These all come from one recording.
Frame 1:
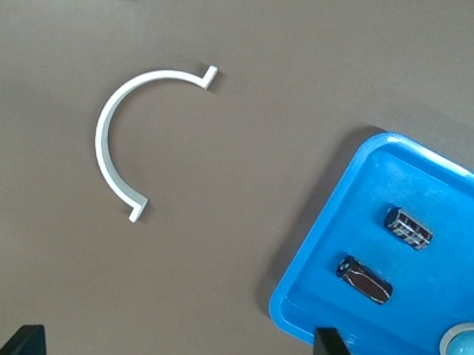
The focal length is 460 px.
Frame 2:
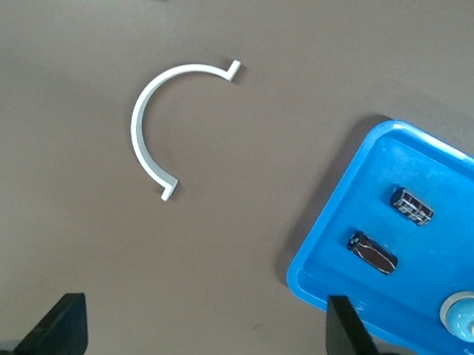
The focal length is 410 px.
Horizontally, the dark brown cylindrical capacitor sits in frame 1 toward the right.
